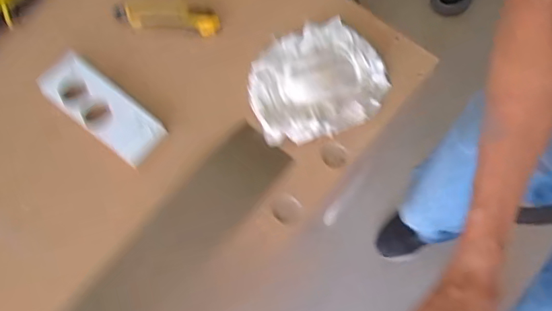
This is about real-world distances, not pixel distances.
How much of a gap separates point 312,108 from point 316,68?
0.190ft

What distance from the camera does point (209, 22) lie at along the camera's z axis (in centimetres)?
70.5

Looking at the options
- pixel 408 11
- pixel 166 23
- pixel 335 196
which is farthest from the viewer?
pixel 408 11

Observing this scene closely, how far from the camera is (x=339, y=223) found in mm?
1247

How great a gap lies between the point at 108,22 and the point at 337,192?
2.252 feet

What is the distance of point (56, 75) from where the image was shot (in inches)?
26.98

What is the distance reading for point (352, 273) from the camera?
4.032 ft

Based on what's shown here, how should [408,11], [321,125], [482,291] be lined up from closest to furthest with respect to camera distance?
1. [482,291]
2. [321,125]
3. [408,11]

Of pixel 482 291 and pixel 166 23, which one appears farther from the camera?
pixel 166 23

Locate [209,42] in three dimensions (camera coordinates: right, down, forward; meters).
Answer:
(-0.098, -0.167, 0.727)

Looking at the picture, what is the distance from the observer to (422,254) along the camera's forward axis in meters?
1.202

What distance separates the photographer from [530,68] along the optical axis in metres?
0.382

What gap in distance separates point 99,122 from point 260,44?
25.8 cm

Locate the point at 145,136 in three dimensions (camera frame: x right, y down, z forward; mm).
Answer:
(-175, -25, 659)

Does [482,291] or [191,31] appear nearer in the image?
[482,291]

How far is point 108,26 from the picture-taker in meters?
0.801

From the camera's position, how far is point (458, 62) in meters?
1.279

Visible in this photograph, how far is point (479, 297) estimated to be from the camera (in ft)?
1.237

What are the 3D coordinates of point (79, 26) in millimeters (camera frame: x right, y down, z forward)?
(-310, -203, 778)

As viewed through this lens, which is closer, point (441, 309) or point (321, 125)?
point (441, 309)

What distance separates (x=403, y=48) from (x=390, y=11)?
912 mm

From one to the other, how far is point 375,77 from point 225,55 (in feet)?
0.744

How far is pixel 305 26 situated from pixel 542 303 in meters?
0.486
